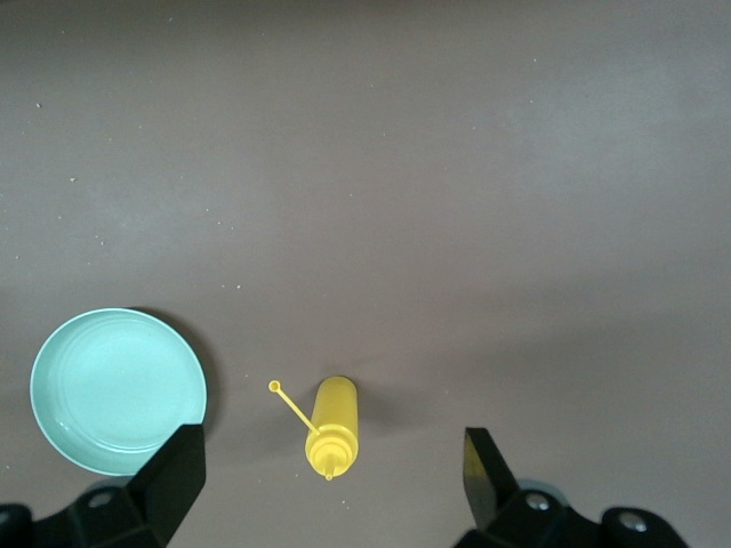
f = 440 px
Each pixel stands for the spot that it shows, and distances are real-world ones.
Compute the norm of the vector from the spot at pixel (19, 402) to the spot at pixel (466, 135).
Around 61.9cm
Report the depth value at the spot at pixel (466, 135).
Around 50.8cm
Could you work out the distance between the spot at pixel (136, 160) and the spot at pixel (522, 224)?
Around 45.3cm
